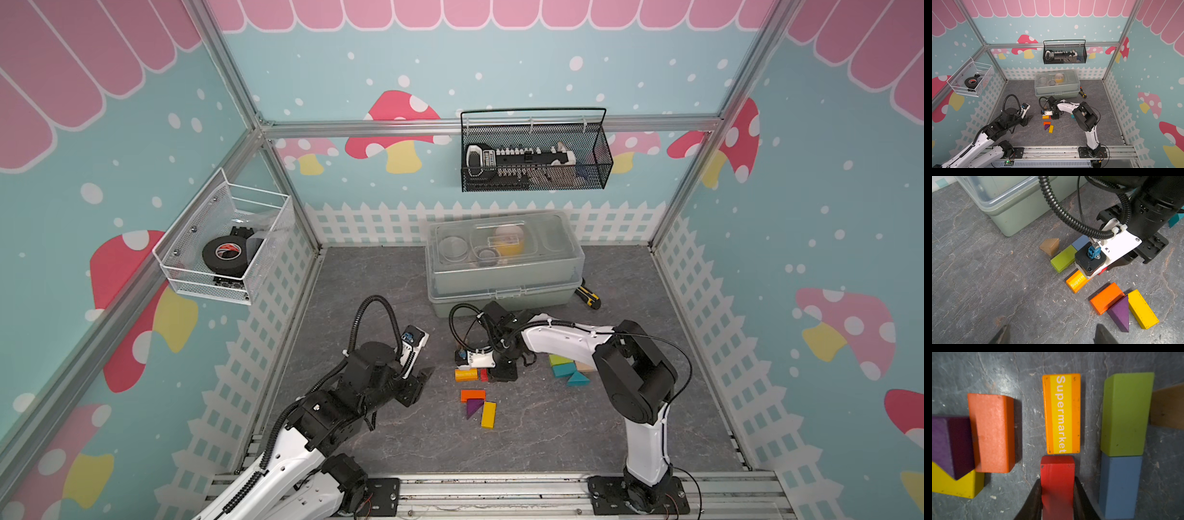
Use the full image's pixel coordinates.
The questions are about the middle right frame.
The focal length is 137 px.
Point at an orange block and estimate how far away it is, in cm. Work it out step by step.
Pixel: (1106, 298)
Edge pixels: (1094, 309), (1119, 288)
Size in pixels = sqrt((1119 - 1094)^2 + (309 - 288)^2) = 33 px
Real size: about 6.2 cm
Depth = focal length * real size / size in pixels = 137 * 6.2 / 33 = 25.7 cm
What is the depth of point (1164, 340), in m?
0.24
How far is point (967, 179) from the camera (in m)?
0.24
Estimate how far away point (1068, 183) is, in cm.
34.2
